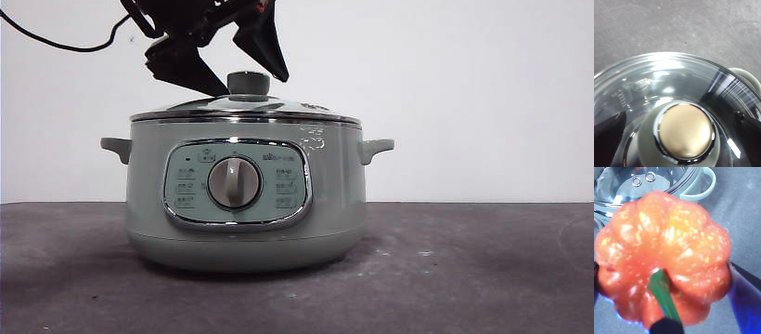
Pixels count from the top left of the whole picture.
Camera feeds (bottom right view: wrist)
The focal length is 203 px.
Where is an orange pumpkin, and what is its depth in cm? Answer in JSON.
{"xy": [664, 249], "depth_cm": 10.4}
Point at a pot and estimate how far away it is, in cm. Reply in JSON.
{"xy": [698, 185], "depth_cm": 35.2}
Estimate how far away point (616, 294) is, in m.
0.110
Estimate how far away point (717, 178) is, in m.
0.487
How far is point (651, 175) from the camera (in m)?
0.485
